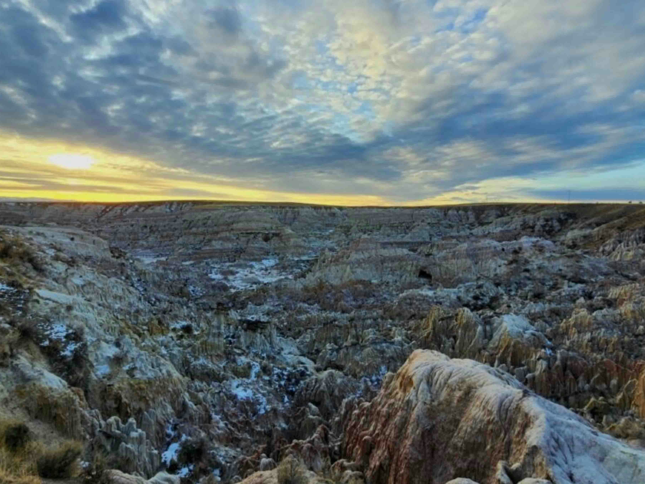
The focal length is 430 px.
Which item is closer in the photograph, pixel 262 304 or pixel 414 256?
pixel 262 304

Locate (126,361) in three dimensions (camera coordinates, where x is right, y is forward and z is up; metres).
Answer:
(-6.80, 15.09, -4.16)

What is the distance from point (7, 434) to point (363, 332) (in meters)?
22.3

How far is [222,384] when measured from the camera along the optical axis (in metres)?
19.1

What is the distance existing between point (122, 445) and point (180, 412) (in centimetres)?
426

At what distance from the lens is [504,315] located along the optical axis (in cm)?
2432

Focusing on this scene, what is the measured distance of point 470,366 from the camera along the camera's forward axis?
1087 centimetres

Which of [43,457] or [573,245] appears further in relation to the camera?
[573,245]

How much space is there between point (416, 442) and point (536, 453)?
3.33 m

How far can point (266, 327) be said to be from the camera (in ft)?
87.3

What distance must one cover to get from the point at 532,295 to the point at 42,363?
32.6 meters

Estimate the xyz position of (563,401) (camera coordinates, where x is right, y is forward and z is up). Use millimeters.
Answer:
(9816, 17631, -6487)

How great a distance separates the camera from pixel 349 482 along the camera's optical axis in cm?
1042

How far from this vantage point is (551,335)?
75.7 feet

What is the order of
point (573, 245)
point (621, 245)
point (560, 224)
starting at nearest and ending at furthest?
point (621, 245), point (573, 245), point (560, 224)

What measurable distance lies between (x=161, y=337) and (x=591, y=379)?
18.9 metres

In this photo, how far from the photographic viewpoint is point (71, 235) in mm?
38611

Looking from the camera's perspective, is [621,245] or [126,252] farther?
[126,252]

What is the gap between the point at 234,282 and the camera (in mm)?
49957

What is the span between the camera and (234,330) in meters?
25.3

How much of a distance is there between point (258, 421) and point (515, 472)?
1211 cm

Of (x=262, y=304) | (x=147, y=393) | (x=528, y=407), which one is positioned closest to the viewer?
(x=528, y=407)

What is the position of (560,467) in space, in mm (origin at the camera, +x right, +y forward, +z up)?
(4055, 7376, -3836)
